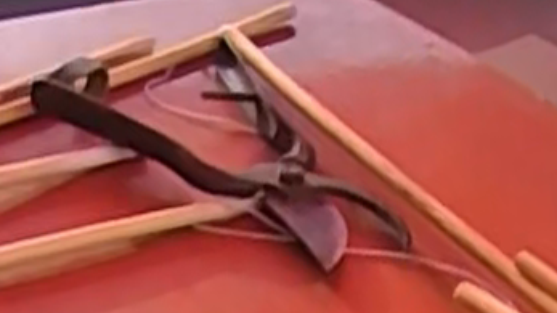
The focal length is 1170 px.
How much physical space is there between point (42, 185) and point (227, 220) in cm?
8.6

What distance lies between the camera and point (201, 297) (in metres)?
0.486

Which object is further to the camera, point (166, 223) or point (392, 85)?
point (392, 85)

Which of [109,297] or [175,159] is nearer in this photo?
[109,297]

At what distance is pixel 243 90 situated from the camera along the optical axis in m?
0.615

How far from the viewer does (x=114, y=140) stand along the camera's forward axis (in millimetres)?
563

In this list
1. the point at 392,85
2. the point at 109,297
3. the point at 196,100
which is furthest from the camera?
the point at 392,85

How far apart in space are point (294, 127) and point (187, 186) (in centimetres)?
7.7

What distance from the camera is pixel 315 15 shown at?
28.50 inches

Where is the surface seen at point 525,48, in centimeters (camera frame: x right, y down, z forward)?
(35.7, -15.6, 166.8)

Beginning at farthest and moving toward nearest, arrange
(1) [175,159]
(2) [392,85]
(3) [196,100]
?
(2) [392,85] → (3) [196,100] → (1) [175,159]

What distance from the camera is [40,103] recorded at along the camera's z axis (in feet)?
1.866

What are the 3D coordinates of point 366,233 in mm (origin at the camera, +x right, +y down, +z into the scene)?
(40, 35, 532)

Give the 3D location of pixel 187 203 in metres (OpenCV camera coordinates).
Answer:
(-0.041, 0.021, 0.529)

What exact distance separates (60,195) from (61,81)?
0.069 m

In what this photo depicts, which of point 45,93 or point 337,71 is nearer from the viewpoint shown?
point 45,93

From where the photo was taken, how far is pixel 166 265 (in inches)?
19.73

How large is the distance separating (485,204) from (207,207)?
0.177 meters

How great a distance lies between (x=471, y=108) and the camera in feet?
2.198

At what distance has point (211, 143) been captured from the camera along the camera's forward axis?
591mm

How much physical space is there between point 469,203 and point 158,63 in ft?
0.608

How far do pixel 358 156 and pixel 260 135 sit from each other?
69mm

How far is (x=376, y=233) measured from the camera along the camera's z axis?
20.87 inches
